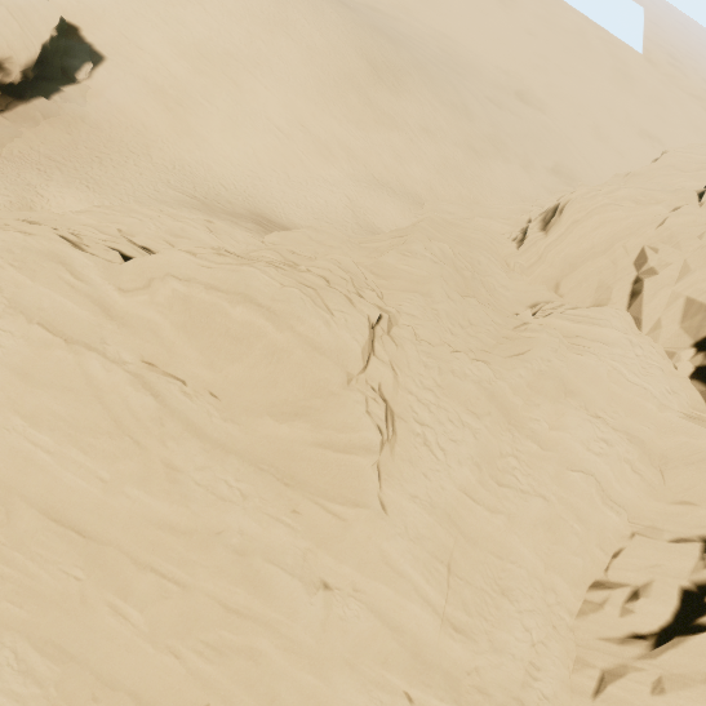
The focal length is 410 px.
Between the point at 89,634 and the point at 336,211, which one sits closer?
the point at 89,634

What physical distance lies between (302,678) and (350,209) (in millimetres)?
33313

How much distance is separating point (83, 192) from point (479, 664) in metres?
32.3

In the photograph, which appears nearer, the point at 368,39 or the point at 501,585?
the point at 501,585

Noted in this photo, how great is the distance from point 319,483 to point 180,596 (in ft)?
16.3

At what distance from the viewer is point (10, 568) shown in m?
12.4

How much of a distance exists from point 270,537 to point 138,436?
5.01 metres

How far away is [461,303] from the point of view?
1753 cm

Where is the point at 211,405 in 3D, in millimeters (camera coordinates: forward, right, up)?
(12593, -4367, -1641)

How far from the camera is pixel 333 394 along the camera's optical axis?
1166 centimetres

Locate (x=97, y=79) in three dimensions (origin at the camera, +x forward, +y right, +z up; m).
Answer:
(31.36, -19.24, 20.53)

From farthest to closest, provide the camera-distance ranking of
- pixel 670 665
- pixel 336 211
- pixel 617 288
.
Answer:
pixel 336 211
pixel 617 288
pixel 670 665

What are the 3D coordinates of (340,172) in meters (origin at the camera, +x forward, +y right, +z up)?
(38.16, -1.21, 16.46)

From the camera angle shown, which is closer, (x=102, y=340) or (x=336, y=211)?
(x=102, y=340)

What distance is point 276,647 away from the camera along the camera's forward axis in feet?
32.3

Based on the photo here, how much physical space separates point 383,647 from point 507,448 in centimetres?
749

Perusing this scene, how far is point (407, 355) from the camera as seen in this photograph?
14.5 m

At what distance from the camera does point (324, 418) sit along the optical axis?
11.4 metres

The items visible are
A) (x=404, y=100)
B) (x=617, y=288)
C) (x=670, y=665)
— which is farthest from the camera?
(x=404, y=100)

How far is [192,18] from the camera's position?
119ft

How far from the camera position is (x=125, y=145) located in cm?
3060

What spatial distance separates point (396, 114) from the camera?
45.1 meters

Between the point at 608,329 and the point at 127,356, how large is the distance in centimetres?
1891
